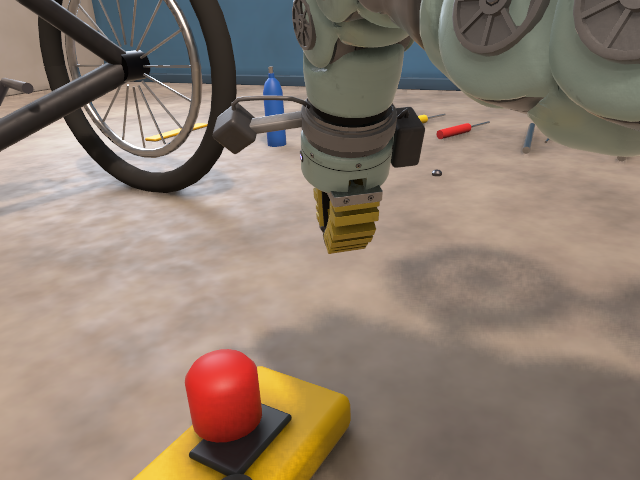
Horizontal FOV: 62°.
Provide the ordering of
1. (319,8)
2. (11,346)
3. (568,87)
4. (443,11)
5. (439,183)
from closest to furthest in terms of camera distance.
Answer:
1. (568,87)
2. (443,11)
3. (319,8)
4. (11,346)
5. (439,183)

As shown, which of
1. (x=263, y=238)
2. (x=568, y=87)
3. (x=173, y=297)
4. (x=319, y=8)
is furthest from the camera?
(x=263, y=238)

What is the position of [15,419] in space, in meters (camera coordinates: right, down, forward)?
(-0.359, 0.211, 0.628)

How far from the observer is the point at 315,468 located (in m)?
0.521

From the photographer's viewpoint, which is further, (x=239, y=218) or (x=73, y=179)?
(x=73, y=179)

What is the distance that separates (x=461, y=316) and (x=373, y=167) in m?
0.464

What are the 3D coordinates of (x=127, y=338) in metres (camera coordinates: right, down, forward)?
(-0.280, 0.143, 0.776)

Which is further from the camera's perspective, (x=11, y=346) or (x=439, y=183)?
(x=439, y=183)

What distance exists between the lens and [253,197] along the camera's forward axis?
1340mm

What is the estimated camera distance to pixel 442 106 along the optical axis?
2388 mm

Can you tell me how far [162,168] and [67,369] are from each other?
1.020 m

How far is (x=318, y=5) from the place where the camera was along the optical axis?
0.306 meters

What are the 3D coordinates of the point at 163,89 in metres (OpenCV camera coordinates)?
(-1.016, -0.977, 3.459)

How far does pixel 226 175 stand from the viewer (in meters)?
1.536

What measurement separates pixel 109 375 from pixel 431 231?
66.3cm

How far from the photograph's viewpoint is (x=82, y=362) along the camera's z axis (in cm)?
72.6

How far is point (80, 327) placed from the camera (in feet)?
2.657

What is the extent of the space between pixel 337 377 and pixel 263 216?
60.6 centimetres

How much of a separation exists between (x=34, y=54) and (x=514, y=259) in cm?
376.2

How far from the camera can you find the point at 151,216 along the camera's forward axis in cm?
124.9

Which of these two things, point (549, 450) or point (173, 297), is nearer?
point (549, 450)

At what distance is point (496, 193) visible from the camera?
127.7 cm

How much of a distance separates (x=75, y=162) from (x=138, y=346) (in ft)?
4.019
